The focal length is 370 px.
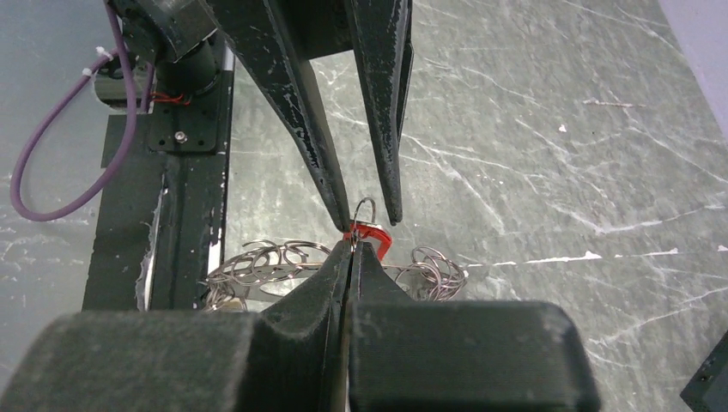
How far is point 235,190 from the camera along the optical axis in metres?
0.40

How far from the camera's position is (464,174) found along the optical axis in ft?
1.50

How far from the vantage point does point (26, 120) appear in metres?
0.39

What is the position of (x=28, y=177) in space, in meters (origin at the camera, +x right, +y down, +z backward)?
(-0.347, -0.027, -0.373)

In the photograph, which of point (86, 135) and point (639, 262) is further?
point (639, 262)

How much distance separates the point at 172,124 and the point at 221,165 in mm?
71

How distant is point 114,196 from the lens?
0.38m

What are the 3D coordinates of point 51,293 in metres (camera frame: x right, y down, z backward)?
(-0.293, 0.082, -0.337)

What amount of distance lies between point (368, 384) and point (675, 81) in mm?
761

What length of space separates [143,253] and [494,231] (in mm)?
374

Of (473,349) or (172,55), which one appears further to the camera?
(172,55)

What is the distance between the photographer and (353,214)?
41.7 centimetres

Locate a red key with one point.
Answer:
(379, 241)

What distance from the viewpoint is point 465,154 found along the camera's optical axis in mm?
467

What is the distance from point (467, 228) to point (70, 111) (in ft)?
1.51

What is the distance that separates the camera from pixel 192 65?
39.0 cm

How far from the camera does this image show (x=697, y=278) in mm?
455

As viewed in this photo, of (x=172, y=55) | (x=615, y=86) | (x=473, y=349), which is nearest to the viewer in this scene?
(x=473, y=349)
